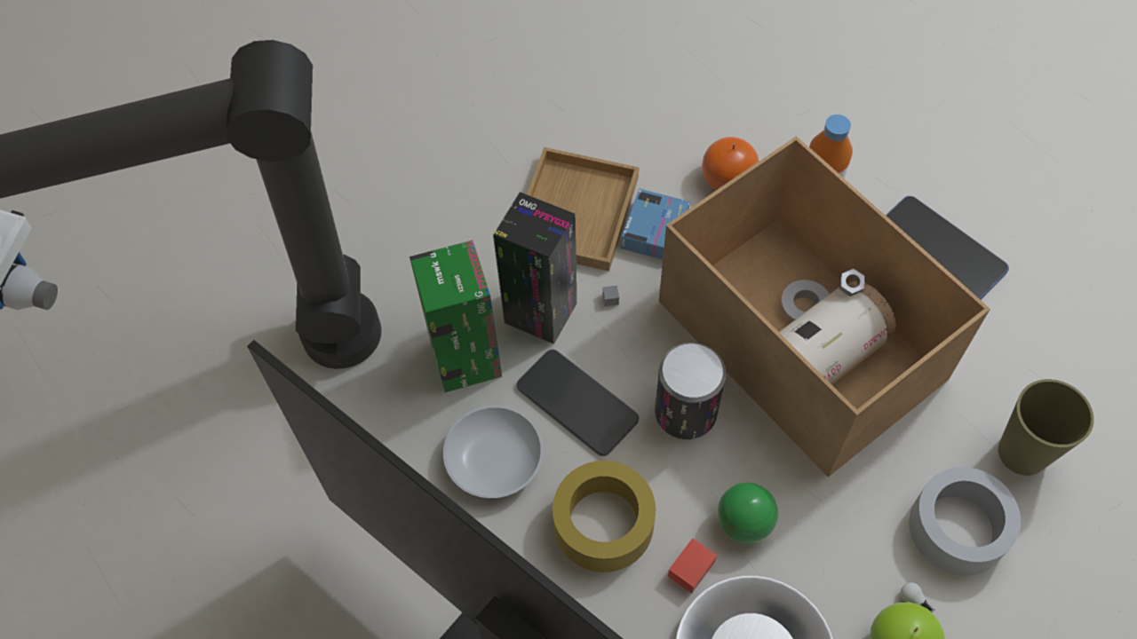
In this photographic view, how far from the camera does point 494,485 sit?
1357 millimetres

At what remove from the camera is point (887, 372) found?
1.423m

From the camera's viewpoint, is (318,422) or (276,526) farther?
(276,526)

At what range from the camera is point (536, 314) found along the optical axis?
1.407 meters

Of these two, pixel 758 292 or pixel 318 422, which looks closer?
pixel 318 422

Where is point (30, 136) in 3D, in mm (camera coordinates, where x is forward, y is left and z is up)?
(1075, 487, 166)

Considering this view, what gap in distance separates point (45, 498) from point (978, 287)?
114.1 centimetres

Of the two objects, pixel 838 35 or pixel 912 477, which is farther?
pixel 838 35

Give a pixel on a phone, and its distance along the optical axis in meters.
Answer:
(950, 246), 1.503 meters

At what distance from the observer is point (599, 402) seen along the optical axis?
1.404 metres

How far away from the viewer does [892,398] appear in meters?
1.274

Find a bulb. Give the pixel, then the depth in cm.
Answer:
(914, 595), 127.1 cm

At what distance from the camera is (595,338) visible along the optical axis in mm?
1455

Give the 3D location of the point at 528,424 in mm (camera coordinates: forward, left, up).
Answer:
(1376, 46, -122)

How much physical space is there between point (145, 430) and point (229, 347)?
140 millimetres

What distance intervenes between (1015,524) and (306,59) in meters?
0.878

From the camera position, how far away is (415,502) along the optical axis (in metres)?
0.966

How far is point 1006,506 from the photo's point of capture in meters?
1.290

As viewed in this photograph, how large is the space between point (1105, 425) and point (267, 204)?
3.522ft
